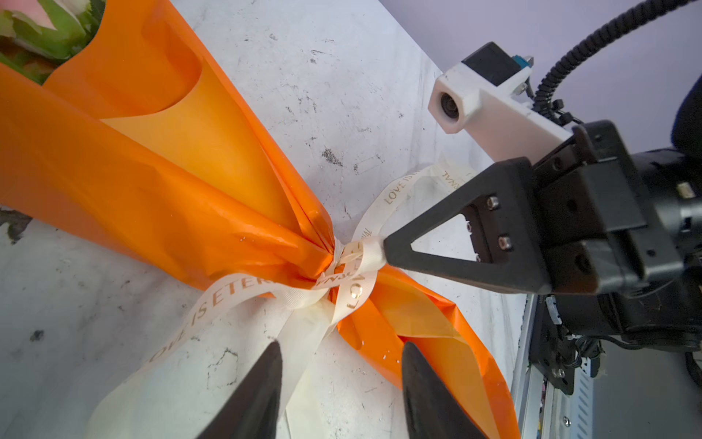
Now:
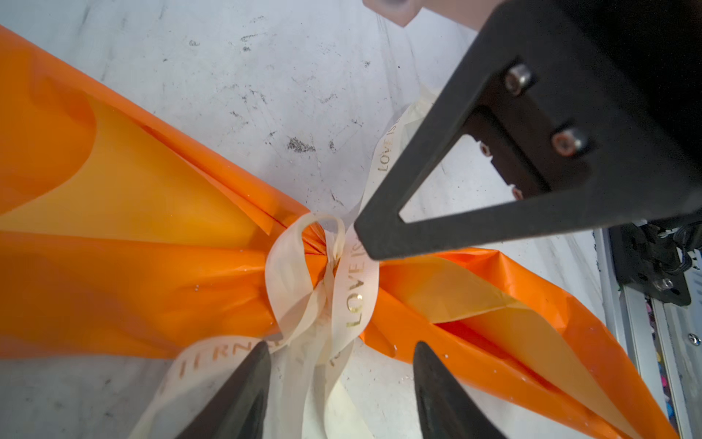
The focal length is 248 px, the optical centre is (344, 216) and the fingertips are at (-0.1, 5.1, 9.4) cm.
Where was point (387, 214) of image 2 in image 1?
[405, 241]
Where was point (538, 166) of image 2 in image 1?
[490, 249]
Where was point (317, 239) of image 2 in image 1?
[329, 239]
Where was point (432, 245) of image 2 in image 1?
[424, 268]
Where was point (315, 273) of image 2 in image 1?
[322, 265]
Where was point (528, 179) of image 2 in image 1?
[484, 253]
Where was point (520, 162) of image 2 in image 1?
[483, 243]
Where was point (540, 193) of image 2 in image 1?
[487, 262]
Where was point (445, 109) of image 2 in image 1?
[455, 200]
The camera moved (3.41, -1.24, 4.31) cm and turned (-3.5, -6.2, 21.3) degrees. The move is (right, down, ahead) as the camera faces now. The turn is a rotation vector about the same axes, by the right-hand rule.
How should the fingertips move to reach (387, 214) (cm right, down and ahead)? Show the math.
Same point in image 1: (405, 241)
Lens distortion: small
With the camera's turn undone = (405, 241) rotated by (3.5, 6.2, -21.3) degrees = (436, 197)
Disparity in x = 436 - 387 = 49 px
Pixels from centre = 436 - 344 = 92 px
Depth = (focal length * move right - pixels from centre * move ahead) / disparity = (248 * 3.41 - 92 * 4.31) / 49 = (845.68 - 396.52) / 49 = 449.16 / 49 = 9.2 cm
Right of the camera = (x - centre x) * depth / focal length = (387 - 344) * 9.2 / 248 = 1.6 cm
Down from the camera = (y - centre y) * depth / focal length = (214 - 216) * 9.2 / 248 = -0.1 cm
Offset = (right, down, depth) - fingertips = (1.6, -0.1, 9.2) - (-0.1, 5.1, 9.4) = (1.7, -5.2, -0.2) cm
Between the fingers? no
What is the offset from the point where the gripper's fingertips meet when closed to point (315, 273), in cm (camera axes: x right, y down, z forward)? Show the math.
Same point in image 1: (322, 265)
Lens distortion: small
With the camera's turn undone = (322, 265) rotated by (3.5, 6.2, -21.3) degrees = (365, 249)
Disparity in x = 365 - 315 = 50 px
Pixels from centre = 365 - 344 = 21 px
Depth = (focal length * move right - pixels from centre * move ahead) / disparity = (248 * 3.41 - 21 * 4.31) / 50 = (845.68 - 90.51) / 50 = 755.17 / 50 = 15.1 cm
Right of the camera ~ -1.8 cm
Down from the camera ~ 3.2 cm
Offset = (right, down, depth) - fingertips = (-1.8, 3.2, 15.1) - (-0.1, 5.1, 9.4) = (-1.7, -1.9, 5.7) cm
Between the fingers? no
